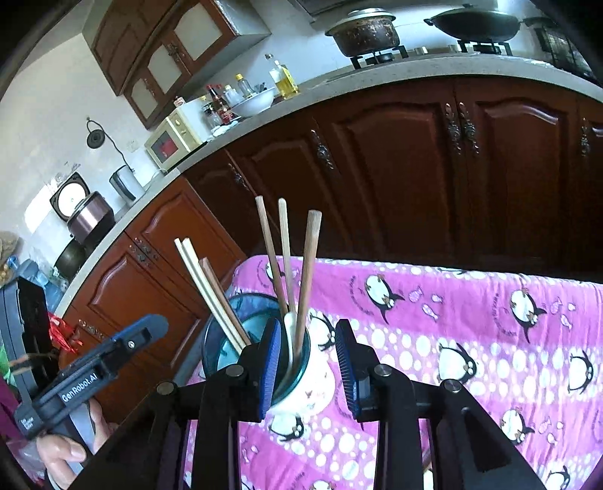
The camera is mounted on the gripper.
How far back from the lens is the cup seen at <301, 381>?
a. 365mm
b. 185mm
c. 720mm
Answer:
b.
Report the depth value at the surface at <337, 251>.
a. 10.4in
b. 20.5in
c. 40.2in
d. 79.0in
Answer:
c.
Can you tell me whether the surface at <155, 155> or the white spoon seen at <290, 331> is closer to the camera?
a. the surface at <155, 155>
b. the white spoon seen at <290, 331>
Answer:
b.
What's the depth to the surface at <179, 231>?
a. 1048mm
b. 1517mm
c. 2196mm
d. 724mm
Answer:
a.
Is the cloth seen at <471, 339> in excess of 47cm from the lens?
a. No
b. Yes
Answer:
a.
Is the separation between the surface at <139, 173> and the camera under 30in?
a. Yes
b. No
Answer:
b.
